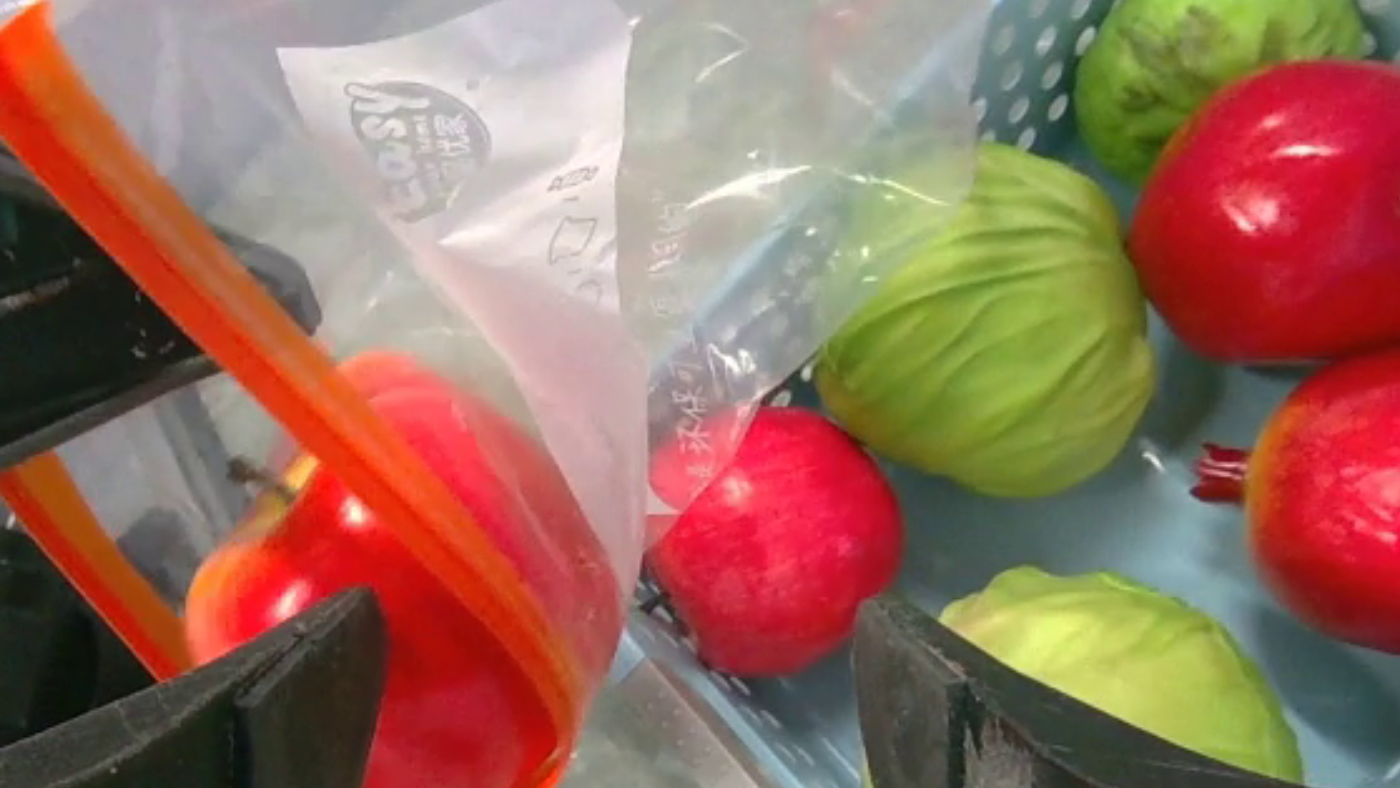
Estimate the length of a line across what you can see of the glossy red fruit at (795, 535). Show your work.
True size ≈ 7.5 cm
Edge pixels: (700, 658), (861, 450)
Size in the image = √((861 - 700)² + (658 - 450)²) = 263 px
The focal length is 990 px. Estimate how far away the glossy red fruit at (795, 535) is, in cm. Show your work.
Distance from the camera = focal length · true size / size in the image = 990 · 7.5 / 263 = 28.2 cm
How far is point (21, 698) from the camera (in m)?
0.32
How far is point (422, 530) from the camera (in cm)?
14.4
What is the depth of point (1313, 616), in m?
0.23
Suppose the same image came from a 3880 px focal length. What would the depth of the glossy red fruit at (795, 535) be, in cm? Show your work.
Distance from the camera = focal length · true size / size in the image = 3880 · 7.5 / 263 = 110.6 cm
